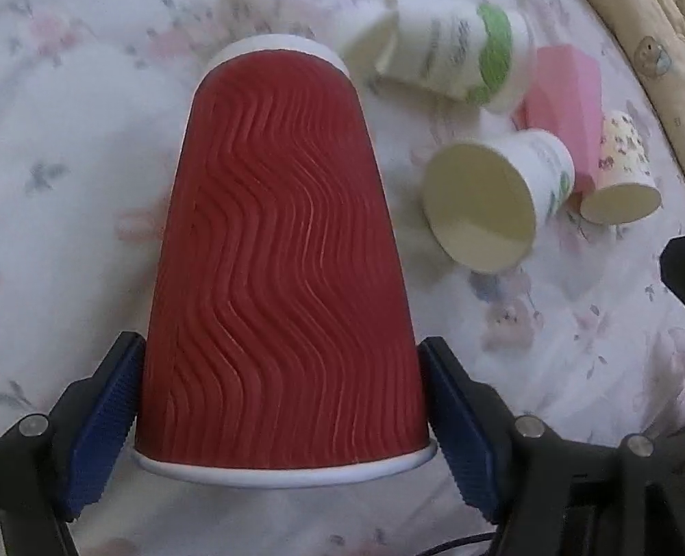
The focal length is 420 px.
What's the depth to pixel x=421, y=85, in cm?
About 22.2 cm.
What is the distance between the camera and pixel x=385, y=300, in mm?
About 107 mm.
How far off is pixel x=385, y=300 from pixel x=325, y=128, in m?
About 0.052 m.
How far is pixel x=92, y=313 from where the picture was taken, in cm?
About 15.6 cm.
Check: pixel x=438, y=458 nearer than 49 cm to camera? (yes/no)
Yes.
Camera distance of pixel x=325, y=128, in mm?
About 117 mm.
